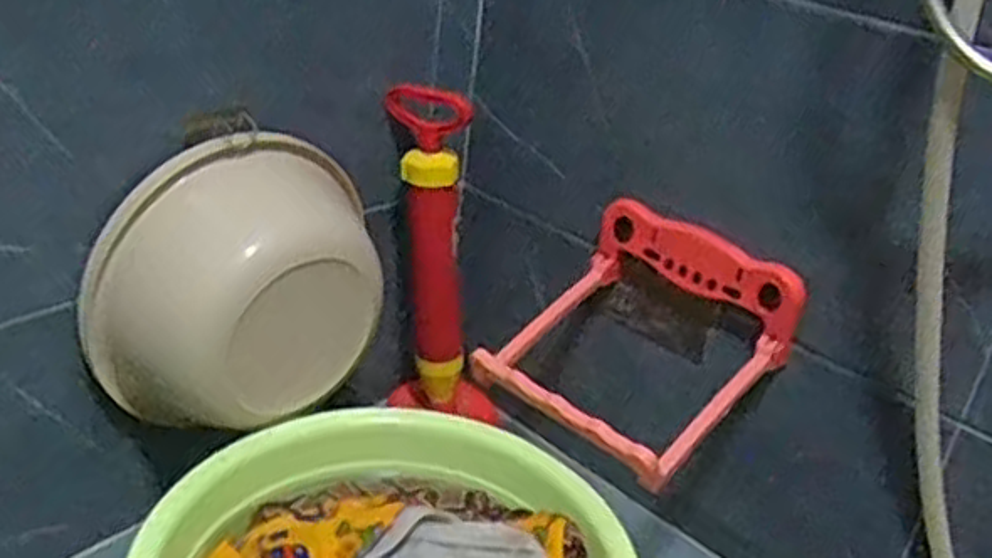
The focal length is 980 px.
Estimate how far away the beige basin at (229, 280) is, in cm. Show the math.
Opposite edges: (80, 280), (382, 280)
Real size ≈ 27.6 cm
Size in pixels = 382 - 80 = 302 px
Depth = focal length · real size / size in pixels = 980 · 27.6 / 302 = 89.6 cm
